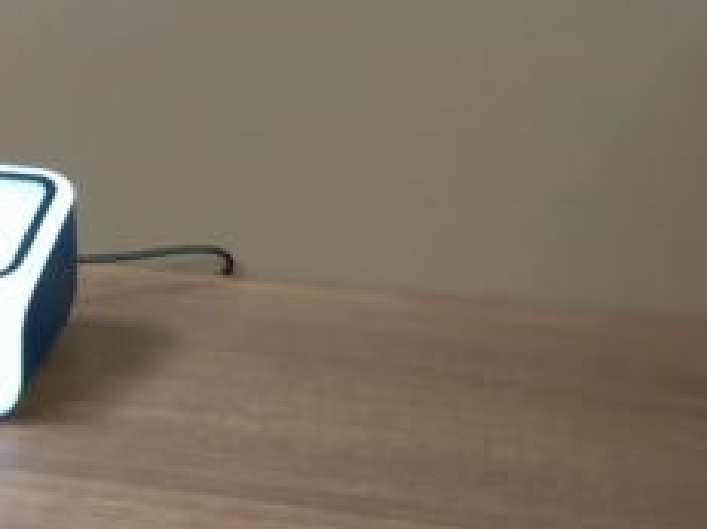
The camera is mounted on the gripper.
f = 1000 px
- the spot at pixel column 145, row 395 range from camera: 50.2 cm
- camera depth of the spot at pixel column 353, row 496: 43.2 cm
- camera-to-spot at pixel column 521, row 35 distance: 57.5 cm
